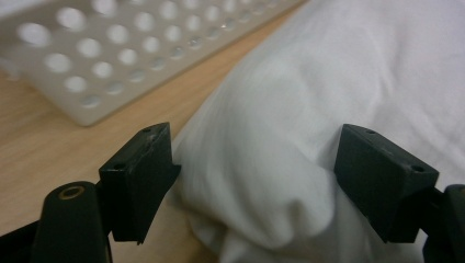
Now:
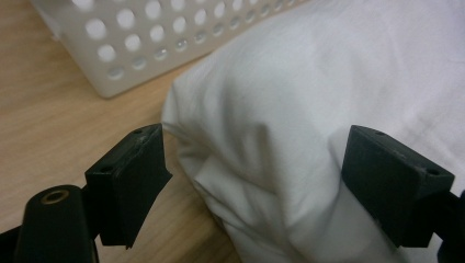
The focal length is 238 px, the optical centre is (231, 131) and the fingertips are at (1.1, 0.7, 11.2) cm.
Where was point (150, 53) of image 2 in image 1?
[124, 76]
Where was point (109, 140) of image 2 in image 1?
[90, 171]
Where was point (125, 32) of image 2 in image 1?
[92, 60]
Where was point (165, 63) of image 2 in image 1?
[142, 83]
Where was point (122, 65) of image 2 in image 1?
[95, 93]
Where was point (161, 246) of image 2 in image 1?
out of view
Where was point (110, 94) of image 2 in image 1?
[89, 122]
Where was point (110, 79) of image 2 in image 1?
[85, 108]
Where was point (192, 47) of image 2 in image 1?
[170, 64]
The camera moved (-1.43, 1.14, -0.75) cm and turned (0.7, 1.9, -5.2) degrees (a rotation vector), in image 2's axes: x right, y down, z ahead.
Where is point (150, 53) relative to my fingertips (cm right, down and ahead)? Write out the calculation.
Same point in image 1: (124, 76)
Lens distortion: small
Corrected for the turn = (124, 76) rotated by (-0.7, -1.9, 5.2) degrees = (120, 68)
Shift in x = 120 - 150 = -30 px
Pixels from centre = 120 - 231 = -111 px
Depth = (focal length * move right - pixels from centre * move ahead) / shift = (238 * (-1.43) - (-111) * (-0.75)) / (-30) = (-340.34 - 83.25) / (-30) = -423.59 / (-30) = 14.1 cm
Right of the camera = (x - centre x) * depth / focal length = (150 - 231) * 14.1 / 238 = -4.8 cm
Down from the camera = (y - centre y) * depth / focal length = (53 - 131) * 14.1 / 238 = -4.6 cm
Offset = (right, down, depth) - fingertips = (-4.8, -4.6, 14.1) - (1.1, 0.7, 11.2) = (-5.9, -5.3, 2.9) cm
Between the fingers? no
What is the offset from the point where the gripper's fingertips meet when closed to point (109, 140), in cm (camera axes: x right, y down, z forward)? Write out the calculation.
Same point in image 1: (90, 171)
Lens distortion: small
Corrected for the turn = (90, 171) rotated by (-0.7, -1.9, 5.2) degrees = (76, 161)
Shift in x = 76 - 109 = -33 px
Pixels from centre = 76 - 231 = -155 px
Depth = (focal length * move right - pixels from centre * move ahead) / shift = (238 * (-1.43) - (-155) * (-0.75)) / (-33) = (-340.34 - 116.25) / (-33) = -456.59 / (-33) = 13.8 cm
Right of the camera = (x - centre x) * depth / focal length = (109 - 231) * 13.8 / 238 = -7.1 cm
Down from the camera = (y - centre y) * depth / focal length = (140 - 131) * 13.8 / 238 = 0.5 cm
Offset = (right, down, depth) - fingertips = (-7.1, 0.5, 13.8) - (1.1, 0.7, 11.2) = (-8.2, -0.2, 2.6) cm
Between the fingers? no
